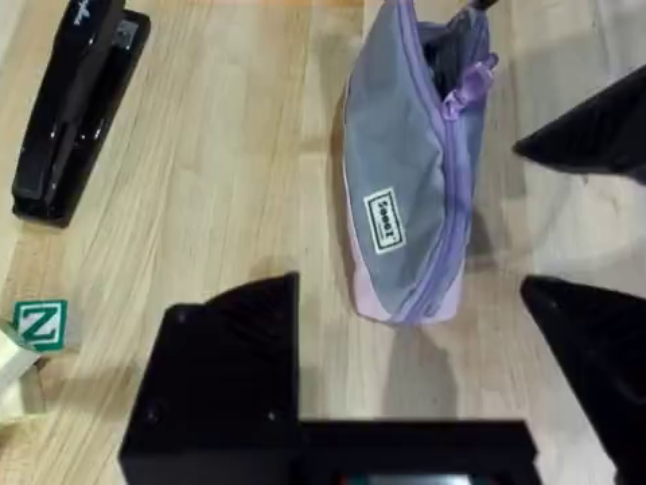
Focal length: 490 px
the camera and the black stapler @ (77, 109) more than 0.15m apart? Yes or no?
yes
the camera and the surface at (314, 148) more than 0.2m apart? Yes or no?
yes
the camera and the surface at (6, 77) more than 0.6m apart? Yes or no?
no
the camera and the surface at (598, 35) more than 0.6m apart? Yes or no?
no
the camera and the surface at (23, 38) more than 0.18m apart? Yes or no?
yes
